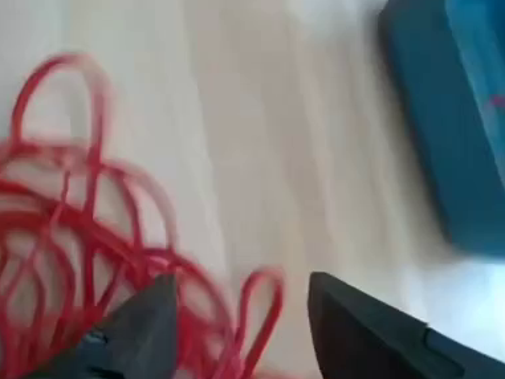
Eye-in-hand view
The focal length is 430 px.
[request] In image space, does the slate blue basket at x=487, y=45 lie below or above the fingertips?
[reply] above
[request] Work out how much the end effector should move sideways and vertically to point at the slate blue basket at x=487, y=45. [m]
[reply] 0.148m to the right, 0.066m up
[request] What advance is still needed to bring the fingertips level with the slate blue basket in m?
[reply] 0.156m
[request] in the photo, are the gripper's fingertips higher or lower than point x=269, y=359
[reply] higher
